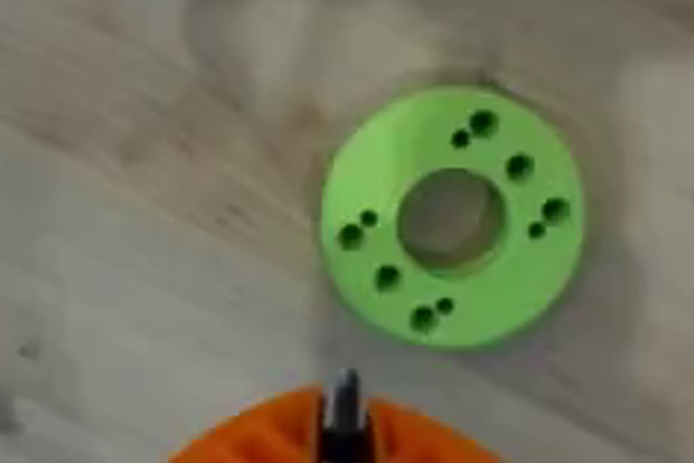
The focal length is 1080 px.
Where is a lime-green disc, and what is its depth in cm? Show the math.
Location: (459, 128)
Endpoints: (323, 216), (583, 216)
Apparent span = 583 - 323 = 260 px
Actual span ~ 8.6 cm
Depth = focal length * actual span / apparent span = 1080 * 8.6 / 260 = 35.7 cm
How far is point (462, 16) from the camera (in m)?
0.35
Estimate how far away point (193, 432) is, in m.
0.41
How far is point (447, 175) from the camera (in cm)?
37.1
